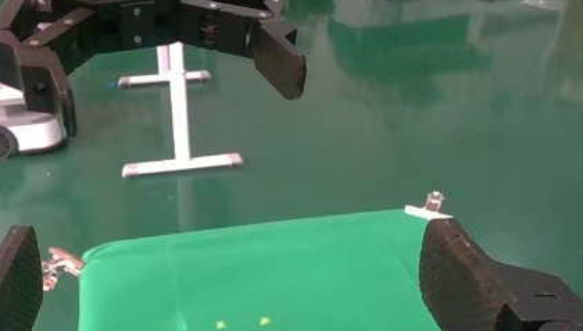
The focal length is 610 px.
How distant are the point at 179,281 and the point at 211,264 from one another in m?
0.061

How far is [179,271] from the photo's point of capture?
89.2 centimetres

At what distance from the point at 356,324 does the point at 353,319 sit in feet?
0.039

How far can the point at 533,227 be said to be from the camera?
45.15 inches

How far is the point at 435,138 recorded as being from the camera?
4.848 feet

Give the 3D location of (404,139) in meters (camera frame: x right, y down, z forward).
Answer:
(0.255, -0.057, 1.479)

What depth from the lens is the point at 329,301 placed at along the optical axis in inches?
33.68

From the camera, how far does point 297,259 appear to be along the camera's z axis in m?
0.938

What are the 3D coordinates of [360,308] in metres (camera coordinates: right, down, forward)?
(0.092, 0.197, 0.848)

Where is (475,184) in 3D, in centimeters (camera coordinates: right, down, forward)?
(36.1, 4.0, 128.9)

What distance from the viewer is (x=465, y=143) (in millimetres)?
1455

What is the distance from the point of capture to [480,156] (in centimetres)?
139.8

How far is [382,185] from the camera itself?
50.71 inches

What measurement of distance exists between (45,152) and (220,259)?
704mm

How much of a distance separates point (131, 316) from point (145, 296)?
0.042 m

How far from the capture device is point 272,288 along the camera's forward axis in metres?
0.871
